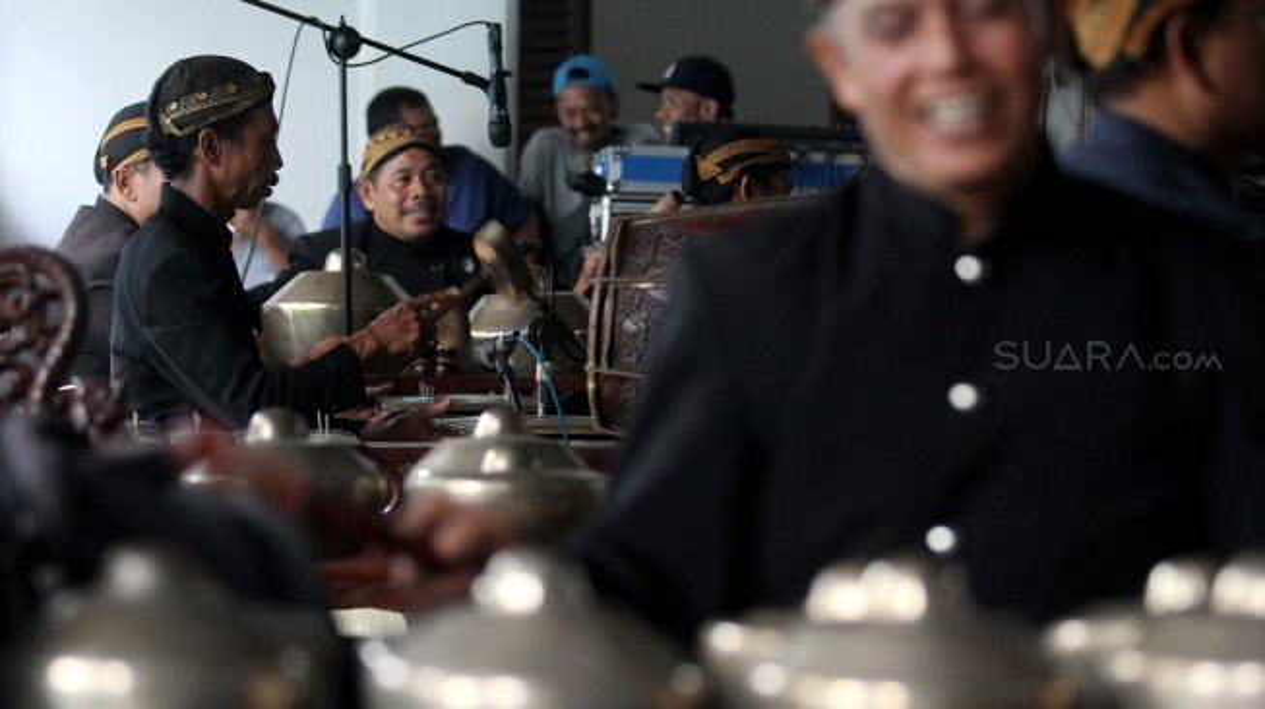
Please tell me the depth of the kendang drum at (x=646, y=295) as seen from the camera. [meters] 4.880 m.
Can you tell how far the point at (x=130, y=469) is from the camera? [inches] 115.5 in.
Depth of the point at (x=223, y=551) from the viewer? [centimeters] 294.3 cm.
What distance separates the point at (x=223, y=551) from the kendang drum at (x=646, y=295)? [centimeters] 199.0 cm.
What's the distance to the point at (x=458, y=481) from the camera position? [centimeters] 348.9 cm.
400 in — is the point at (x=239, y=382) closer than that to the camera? Yes.
